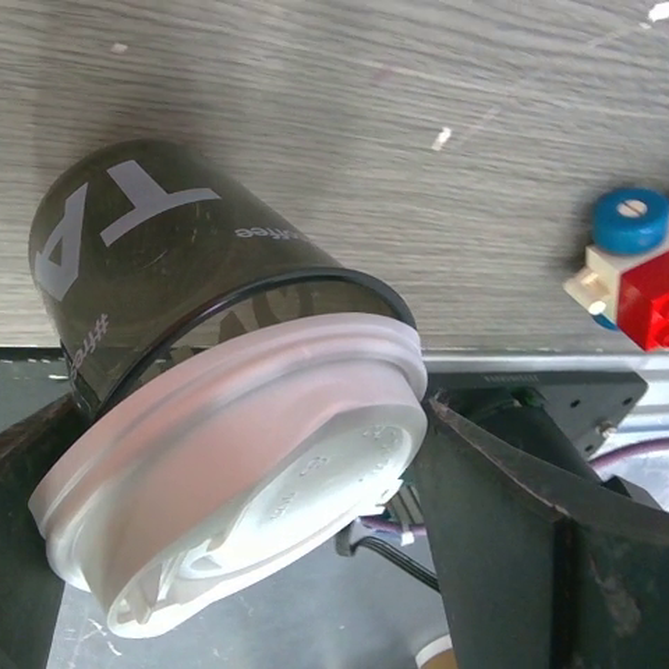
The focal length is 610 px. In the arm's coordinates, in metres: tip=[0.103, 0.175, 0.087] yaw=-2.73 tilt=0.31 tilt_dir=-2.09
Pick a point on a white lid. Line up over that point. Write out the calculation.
White lid: at (240, 459)
Where the gripper would land: (252, 415)
Offset right in the picture ≈ -0.011 m
Offset up in the picture ≈ 0.034 m (measured in the arm's xy plane; from this camera angle, the point appears below the landing spot)
Picture right, in the arm's axes = (cos(yaw), sin(yaw)) = (cos(-2.73), sin(-2.73)) = (-0.916, -0.400)
Picture up, in the arm's axes = (-sin(yaw), cos(yaw)) = (0.400, -0.916)
Move = offset right × picture right + offset up × picture up = -0.011 × (-0.916, -0.400) + 0.034 × (0.400, -0.916) = (0.024, -0.027) m
Goal = tip + move = (0.103, 0.175) + (0.024, -0.027) = (0.127, 0.148) m
Distance to move = √(0.024² + (-0.027)²) = 0.036 m
Lined up to begin with (within 0.02 m)? 0.036 ≥ 0.02, so no
